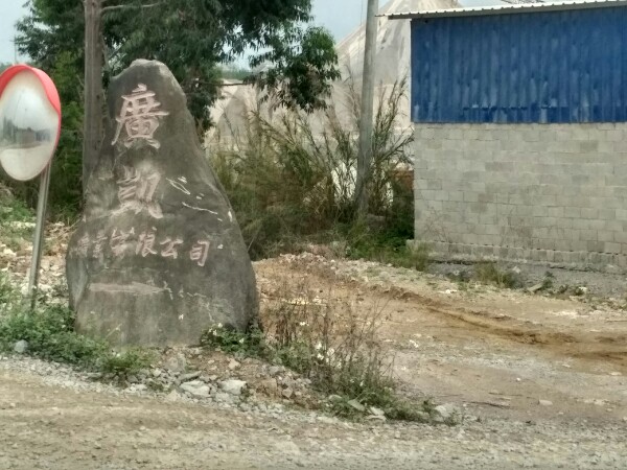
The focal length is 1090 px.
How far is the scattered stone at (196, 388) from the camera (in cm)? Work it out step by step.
Opposite edges: (179, 386), (210, 390)
Physical size ≈ 21.1 cm
Size in the image = √((210 − 179)² + (390 − 386)²) = 31 px
Depth = focal length × physical size / size in the image = 1090 × 21.1 / 31 = 741.9 cm
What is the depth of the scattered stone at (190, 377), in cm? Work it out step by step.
Opposite edges: (178, 379), (200, 373)
Physical size ≈ 16.4 cm
Size in the image = √((200 − 178)² + (379 − 373)²) = 23 px
Depth = focal length × physical size / size in the image = 1090 × 16.4 / 23 = 777.2 cm
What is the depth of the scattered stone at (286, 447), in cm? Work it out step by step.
Opposite edges: (274, 445), (299, 448)
Physical size ≈ 14.1 cm
Size in the image = √((299 − 274)² + (448 − 445)²) = 25 px
Depth = focal length × physical size / size in the image = 1090 × 14.1 / 25 = 614.8 cm
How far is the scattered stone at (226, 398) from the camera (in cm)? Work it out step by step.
Opposite edges: (214, 395), (238, 399)
Physical size ≈ 16.4 cm
Size in the image = √((238 − 214)² + (399 − 395)²) = 24 px
Depth = focal length × physical size / size in the image = 1090 × 16.4 / 24 = 744.8 cm
